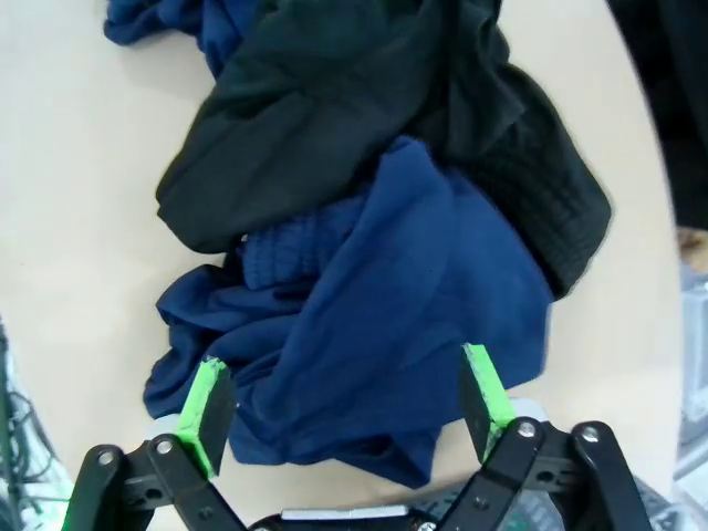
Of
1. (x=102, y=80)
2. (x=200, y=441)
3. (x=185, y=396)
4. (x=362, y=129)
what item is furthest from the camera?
(x=102, y=80)

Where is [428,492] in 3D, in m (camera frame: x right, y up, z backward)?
(0.060, -0.174, -0.287)

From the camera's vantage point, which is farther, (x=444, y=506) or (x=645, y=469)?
(x=645, y=469)

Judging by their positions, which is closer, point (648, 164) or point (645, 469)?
point (648, 164)

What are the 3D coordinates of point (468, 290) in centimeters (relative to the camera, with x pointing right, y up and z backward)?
(5.1, -0.7, -17.3)

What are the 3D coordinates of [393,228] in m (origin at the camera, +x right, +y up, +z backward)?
(0.015, 0.018, -0.156)

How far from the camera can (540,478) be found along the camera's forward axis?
0.085 meters

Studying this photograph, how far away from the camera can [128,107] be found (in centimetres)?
24.6

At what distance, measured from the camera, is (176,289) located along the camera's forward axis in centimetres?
19.5

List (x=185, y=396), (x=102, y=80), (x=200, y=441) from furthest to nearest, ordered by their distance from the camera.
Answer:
(x=102, y=80) > (x=185, y=396) > (x=200, y=441)

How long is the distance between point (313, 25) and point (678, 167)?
43.2cm

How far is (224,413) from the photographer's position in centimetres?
11.8

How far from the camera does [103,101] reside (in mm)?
244

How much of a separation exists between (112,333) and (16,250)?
123 millimetres

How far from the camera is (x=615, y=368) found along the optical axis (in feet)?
0.917

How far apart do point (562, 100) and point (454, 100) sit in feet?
0.486

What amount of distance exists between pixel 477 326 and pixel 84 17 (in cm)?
37.5

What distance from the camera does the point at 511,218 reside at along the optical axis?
200mm

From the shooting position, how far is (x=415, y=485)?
0.259m

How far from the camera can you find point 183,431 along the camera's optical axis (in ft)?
0.310

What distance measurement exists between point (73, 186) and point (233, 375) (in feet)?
0.676

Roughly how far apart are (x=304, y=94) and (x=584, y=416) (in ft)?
1.031

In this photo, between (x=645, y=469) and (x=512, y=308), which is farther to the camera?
(x=645, y=469)
